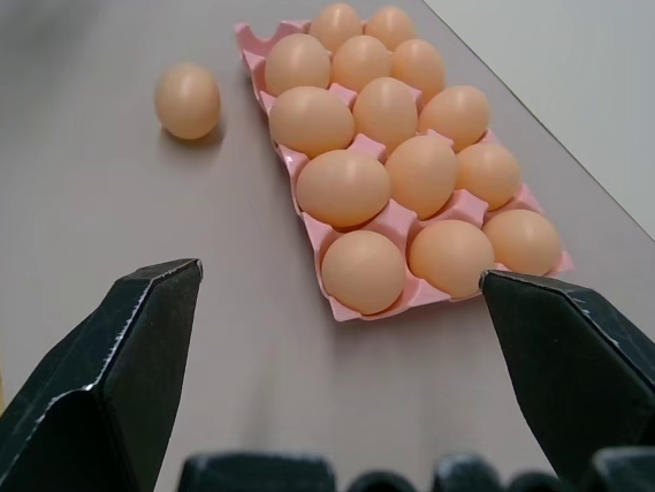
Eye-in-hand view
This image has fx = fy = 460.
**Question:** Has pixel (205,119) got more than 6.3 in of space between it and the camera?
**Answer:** yep

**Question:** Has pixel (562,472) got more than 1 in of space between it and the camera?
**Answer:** yep

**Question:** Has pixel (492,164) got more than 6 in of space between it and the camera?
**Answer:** yep

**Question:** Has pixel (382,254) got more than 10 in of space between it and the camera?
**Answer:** nope

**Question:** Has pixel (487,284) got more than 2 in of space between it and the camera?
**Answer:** yep

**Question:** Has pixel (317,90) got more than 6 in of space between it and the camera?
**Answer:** yep

